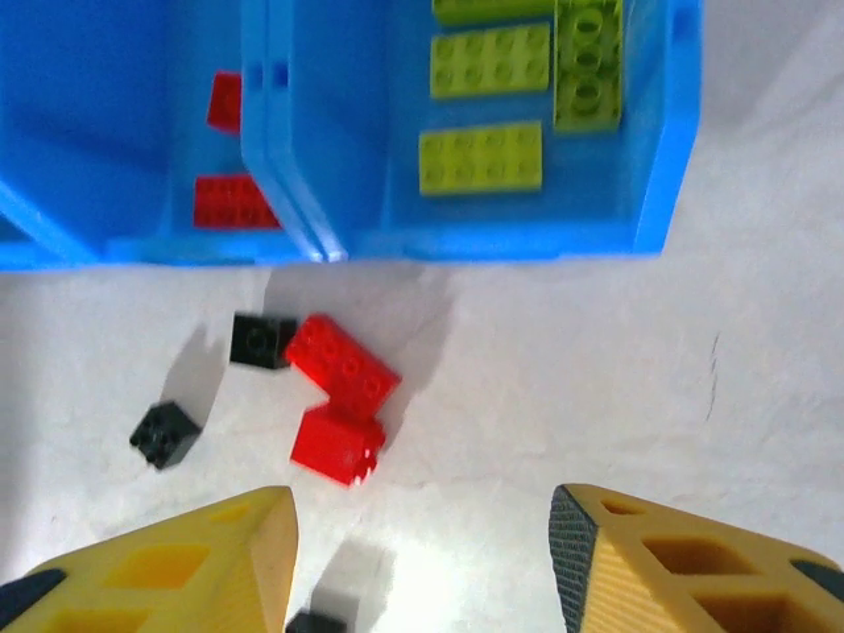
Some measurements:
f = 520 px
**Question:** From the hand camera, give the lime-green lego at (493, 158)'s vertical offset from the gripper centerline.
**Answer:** up 2.8 cm

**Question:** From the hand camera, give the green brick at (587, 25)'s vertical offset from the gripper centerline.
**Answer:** up 9.0 cm

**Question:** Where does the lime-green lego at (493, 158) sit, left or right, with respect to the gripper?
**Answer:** right

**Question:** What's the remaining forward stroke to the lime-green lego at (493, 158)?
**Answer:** 20.9 cm

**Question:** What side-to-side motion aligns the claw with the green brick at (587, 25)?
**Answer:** right 8.3 cm

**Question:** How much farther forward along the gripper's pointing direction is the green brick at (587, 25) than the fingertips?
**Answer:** 22.6 cm

